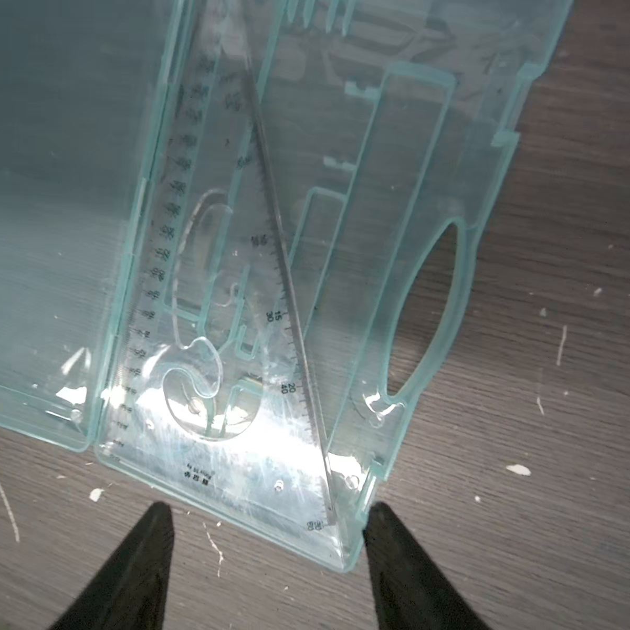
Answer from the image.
Check the distance from my fingertips to the ruler near (211, 425). Answer in centimetres. Roughly is fine. Tell me briefly.
Close to 10 centimeters.
